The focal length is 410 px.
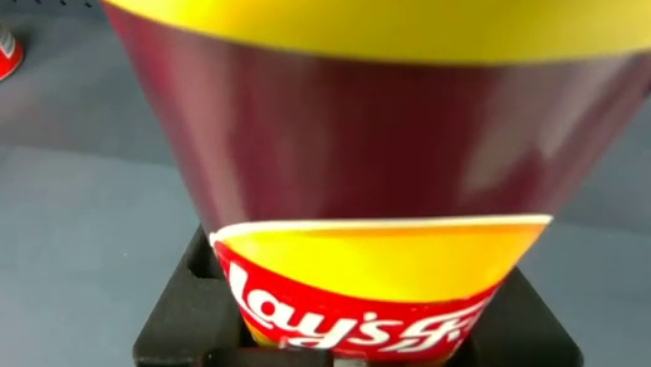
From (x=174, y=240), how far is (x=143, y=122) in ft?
0.341

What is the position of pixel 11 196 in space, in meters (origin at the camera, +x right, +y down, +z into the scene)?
(-0.195, 0.008, 0.244)

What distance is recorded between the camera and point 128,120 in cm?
28.9

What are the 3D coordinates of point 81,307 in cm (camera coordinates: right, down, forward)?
(-12.6, 6.4, 20.6)

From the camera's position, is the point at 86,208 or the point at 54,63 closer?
the point at 86,208

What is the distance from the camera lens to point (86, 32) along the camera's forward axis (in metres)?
0.349

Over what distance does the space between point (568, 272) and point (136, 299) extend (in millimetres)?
234

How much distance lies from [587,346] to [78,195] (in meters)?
0.293

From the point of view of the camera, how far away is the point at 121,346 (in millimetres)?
196

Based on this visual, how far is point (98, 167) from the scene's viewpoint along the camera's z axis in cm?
26.2

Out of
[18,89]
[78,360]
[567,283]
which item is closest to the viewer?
[78,360]

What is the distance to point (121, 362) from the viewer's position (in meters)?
0.192

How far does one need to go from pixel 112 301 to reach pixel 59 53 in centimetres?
23.9

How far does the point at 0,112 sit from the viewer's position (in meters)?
0.287

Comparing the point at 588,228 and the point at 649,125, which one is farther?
the point at 649,125

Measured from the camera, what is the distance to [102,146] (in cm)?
27.2

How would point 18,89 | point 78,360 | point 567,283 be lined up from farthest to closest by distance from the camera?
point 18,89
point 567,283
point 78,360

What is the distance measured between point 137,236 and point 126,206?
2.4 cm

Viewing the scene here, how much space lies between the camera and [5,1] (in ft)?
1.162

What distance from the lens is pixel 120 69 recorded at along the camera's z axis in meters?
0.321

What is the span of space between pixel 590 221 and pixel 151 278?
0.839 feet

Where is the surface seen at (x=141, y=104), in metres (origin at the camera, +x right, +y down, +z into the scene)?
(-0.138, -0.059, 0.299)
